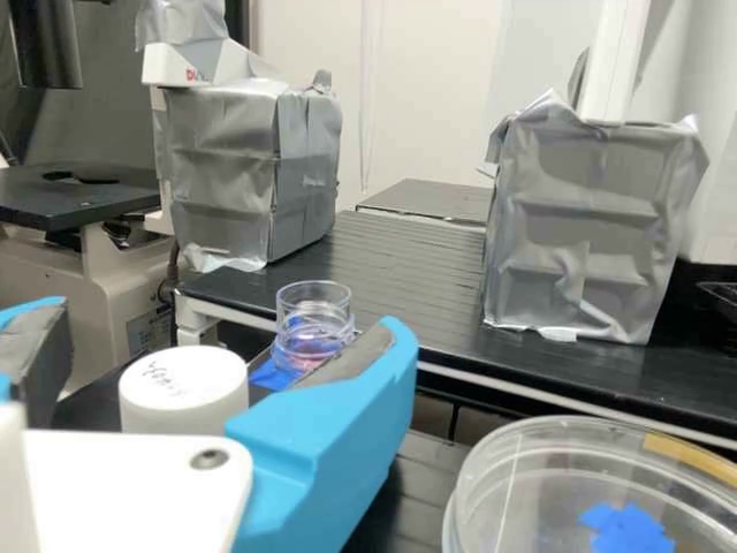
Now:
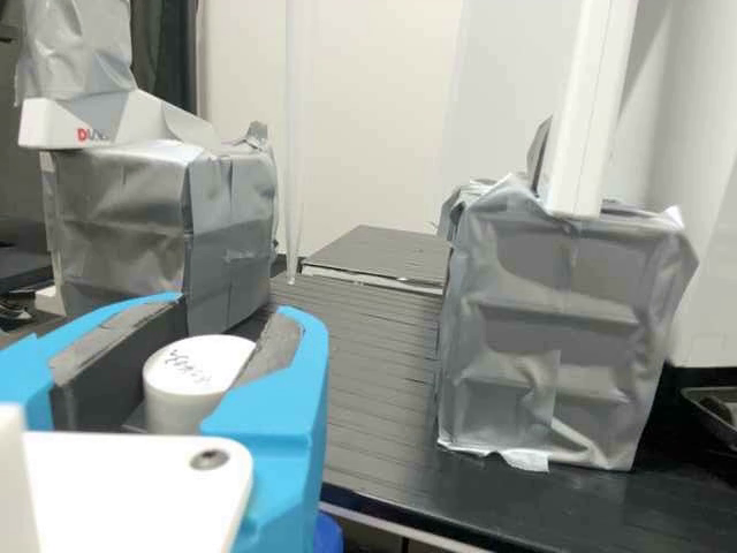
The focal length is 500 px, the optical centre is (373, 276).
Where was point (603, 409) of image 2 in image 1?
[625, 291]
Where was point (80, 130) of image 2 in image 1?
[188, 71]
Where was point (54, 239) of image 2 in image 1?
[163, 167]
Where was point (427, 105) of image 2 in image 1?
[473, 64]
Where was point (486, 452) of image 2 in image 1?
[524, 327]
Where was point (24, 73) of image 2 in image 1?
[144, 22]
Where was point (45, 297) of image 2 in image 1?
[153, 219]
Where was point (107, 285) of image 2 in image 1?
[210, 203]
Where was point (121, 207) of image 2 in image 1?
[222, 136]
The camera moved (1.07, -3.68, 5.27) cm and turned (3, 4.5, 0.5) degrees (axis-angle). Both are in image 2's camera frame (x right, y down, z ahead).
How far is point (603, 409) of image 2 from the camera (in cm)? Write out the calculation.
Match in image 1: (625, 291)
Lens distortion: small
Corrected for the turn = (625, 291) rotated by (-3, -4.5, -0.5) degrees = (578, 314)
Parallax in y = 314 - 409 = -95 px
Pixels from centre = 314 - 276 = 38 px
Depth = (focal length * move down - pixels from centre * move ahead) / parallax = (500 * (-3.68) - 38 * 5.27) / (-95) = (-1840 - 200.26) / (-95) = -2040.26 / (-95) = 21.5 cm
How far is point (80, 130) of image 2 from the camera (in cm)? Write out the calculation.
Match in image 1: (188, 71)
Lens distortion: small
Corrected for the turn = (188, 71) rotated by (-3, -4.5, -0.5) degrees = (144, 97)
Parallax in x = 144 - 80 = 64 px
Pixels from centre = 144 - 373 = -229 px
Depth = (focal length * move right - pixels from centre * move ahead) / parallax = (500 * 1.07 - (-229) * 5.27) / 64 = (535 - (-1206.83)) / 64 = 1741.83 / 64 = 27.2 cm
